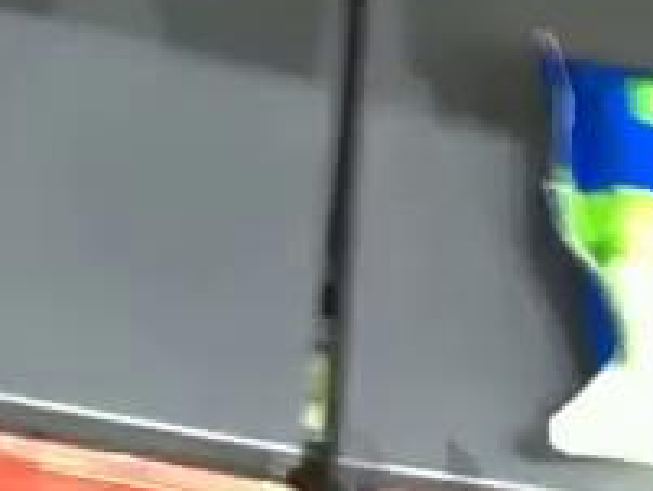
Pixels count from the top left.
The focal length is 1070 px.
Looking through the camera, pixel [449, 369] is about 28 centimeters away.
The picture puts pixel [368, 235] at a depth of 30 centimeters.
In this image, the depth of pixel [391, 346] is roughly 28 centimeters.
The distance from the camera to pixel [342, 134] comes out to 33 centimeters.
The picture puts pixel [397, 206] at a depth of 31 centimeters.
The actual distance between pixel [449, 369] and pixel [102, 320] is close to 9 centimeters.
